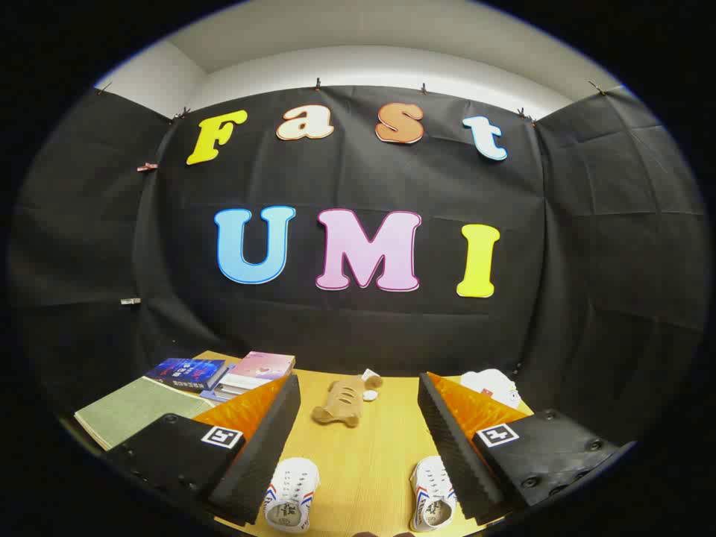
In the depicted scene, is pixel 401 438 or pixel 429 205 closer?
pixel 401 438

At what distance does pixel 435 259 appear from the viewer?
860 mm

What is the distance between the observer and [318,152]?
0.853m

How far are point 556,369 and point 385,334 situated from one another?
79.4 centimetres

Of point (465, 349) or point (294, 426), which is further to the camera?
point (465, 349)

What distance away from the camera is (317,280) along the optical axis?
86.6cm

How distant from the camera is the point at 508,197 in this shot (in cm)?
85.5

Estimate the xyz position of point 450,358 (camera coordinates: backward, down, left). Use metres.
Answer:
(-0.863, 0.407, -0.368)

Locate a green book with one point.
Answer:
(133, 414)

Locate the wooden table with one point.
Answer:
(372, 462)

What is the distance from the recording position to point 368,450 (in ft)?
1.277

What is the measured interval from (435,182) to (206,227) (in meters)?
0.939

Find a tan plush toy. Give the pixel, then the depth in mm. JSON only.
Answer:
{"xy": [342, 402], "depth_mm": 523}

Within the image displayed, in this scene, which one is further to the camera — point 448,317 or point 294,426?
point 448,317

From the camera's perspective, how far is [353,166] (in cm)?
85.5

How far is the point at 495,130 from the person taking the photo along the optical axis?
0.856 meters

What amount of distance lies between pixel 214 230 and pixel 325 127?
658mm

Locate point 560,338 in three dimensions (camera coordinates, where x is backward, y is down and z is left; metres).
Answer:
(-0.723, 0.329, -0.848)

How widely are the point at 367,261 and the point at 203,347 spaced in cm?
88.7

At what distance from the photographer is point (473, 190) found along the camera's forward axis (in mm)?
859
